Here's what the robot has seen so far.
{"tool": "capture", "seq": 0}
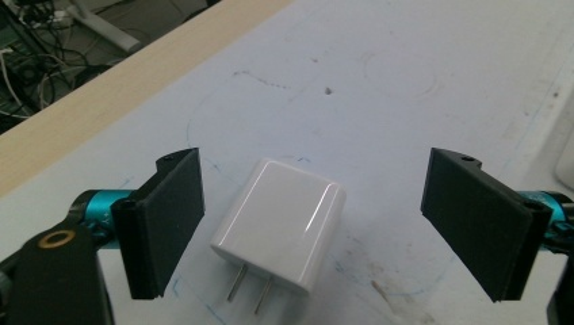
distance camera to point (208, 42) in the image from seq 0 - 23.6 cm
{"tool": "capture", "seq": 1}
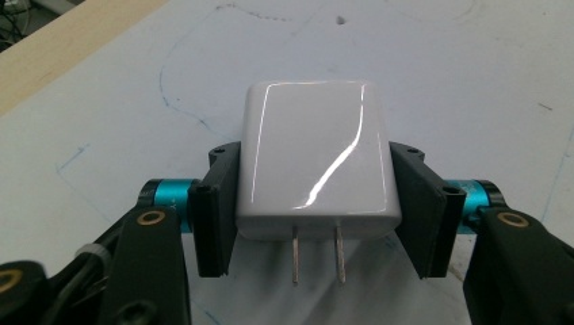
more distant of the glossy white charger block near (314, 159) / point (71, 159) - point (71, 159)
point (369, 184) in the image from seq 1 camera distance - 7.8 cm
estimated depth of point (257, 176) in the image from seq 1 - 8.0 cm
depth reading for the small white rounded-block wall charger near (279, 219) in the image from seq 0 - 12.9 cm
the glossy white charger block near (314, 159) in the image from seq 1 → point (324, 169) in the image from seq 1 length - 0.4 cm
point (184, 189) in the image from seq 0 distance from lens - 9.2 cm
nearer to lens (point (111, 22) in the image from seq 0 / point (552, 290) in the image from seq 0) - point (552, 290) in the image from seq 0
